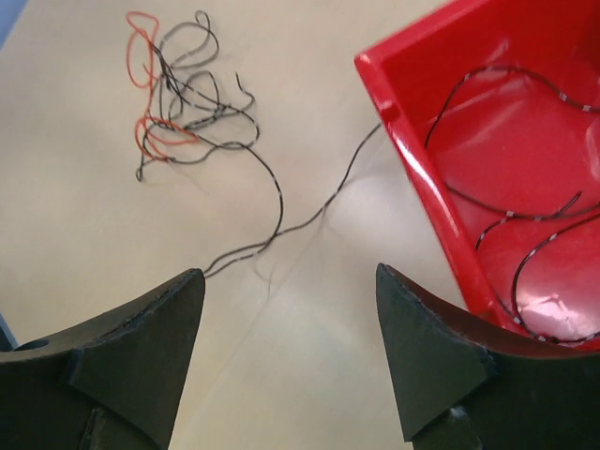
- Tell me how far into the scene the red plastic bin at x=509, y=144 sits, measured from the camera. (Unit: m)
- That's 0.206 meters.
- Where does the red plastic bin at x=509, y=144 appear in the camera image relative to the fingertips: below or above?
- The red plastic bin at x=509, y=144 appears above the fingertips in the camera image.
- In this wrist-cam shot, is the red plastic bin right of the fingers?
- yes
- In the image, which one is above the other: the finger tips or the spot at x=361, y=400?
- In the image, the finger tips are above the spot at x=361, y=400.
